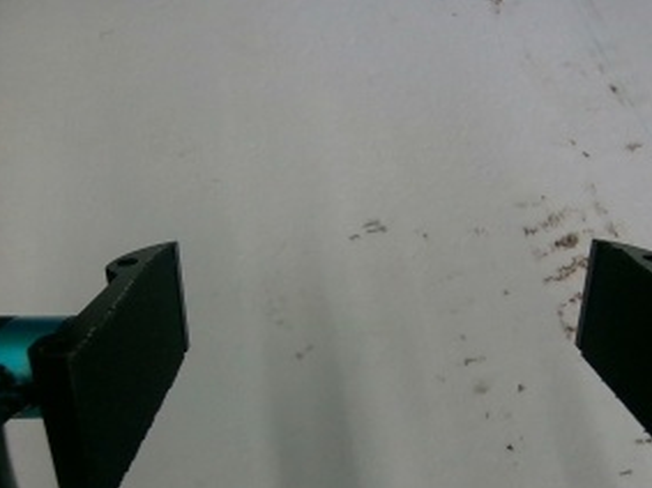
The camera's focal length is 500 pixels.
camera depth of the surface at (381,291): 8 inches
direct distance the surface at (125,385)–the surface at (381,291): 5 inches
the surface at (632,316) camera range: 3 inches
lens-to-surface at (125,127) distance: 9 inches
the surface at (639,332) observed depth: 3 inches
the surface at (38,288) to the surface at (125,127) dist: 3 inches
